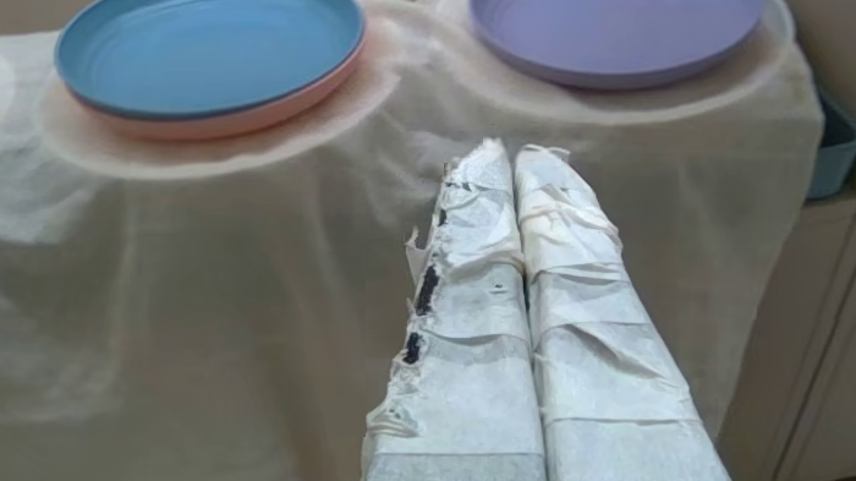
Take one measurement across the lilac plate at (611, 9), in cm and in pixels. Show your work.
Real span ≈ 19.2 cm
Edges: (471, 9), (762, 9)
Apparent span = 762 - 471 = 291 px
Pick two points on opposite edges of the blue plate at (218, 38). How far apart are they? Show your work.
Real span ≈ 19.3 cm
Edges: (60, 73), (358, 9)
Apparent span = √((358 - 60)² + (73 - 9)²) = 305 px
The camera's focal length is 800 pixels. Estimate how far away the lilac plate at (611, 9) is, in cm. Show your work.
Distance from the camera = focal length · real span / apparent span = 800 · 19.2 / 291 = 52.8 cm
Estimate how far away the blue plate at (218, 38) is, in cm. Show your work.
Distance from the camera = focal length · real span / apparent span = 800 · 19.3 / 305 = 50.6 cm
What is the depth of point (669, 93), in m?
0.483
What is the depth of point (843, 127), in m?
0.507
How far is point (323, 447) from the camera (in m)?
0.498
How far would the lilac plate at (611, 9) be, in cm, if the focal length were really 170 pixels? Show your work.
Distance from the camera = focal length · real span / apparent span = 170 · 19.2 / 291 = 11.2 cm
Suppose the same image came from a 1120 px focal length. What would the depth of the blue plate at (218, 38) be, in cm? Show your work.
Distance from the camera = focal length · real span / apparent span = 1120 · 19.3 / 305 = 70.9 cm
